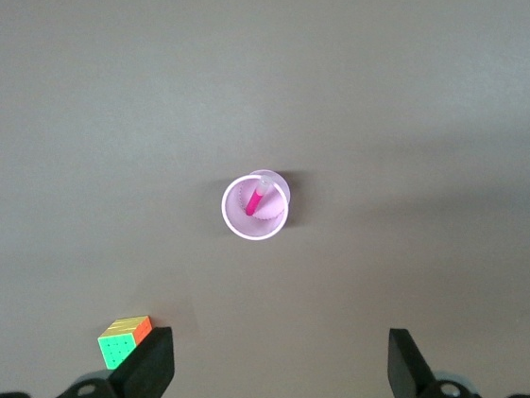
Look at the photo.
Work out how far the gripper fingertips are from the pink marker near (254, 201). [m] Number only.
0.375

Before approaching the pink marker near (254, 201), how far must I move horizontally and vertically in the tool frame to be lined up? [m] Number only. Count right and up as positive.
(-0.063, 0.045)

